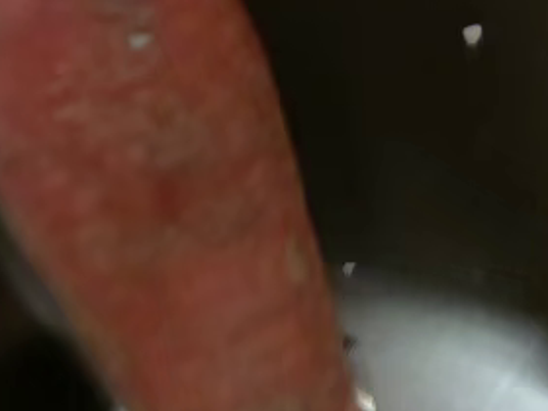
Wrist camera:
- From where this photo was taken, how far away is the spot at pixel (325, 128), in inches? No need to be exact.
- 3 inches
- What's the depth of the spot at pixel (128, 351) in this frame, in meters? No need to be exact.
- 0.06 meters
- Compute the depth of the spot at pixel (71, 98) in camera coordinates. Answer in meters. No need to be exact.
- 0.05 meters
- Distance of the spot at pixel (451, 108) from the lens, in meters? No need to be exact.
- 0.08 meters
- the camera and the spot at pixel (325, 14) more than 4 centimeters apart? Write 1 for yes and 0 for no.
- 1
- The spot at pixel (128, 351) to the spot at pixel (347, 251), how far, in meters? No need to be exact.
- 0.03 meters
